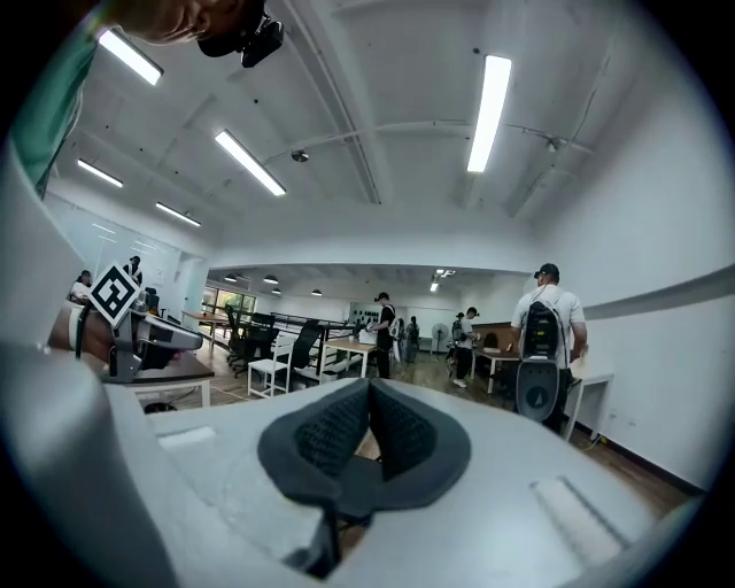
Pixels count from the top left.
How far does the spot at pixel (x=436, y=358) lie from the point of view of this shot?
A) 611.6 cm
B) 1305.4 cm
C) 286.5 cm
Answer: A
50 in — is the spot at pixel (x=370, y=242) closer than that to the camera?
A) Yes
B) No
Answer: B
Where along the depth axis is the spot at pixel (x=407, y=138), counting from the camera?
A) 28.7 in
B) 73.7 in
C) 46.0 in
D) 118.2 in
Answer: B
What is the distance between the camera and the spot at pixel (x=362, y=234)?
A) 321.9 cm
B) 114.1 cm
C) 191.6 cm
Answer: A
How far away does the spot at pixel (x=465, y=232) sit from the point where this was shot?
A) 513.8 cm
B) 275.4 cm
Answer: B
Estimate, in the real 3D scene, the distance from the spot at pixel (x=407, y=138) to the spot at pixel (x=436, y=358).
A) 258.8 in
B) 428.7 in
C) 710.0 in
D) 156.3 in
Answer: A
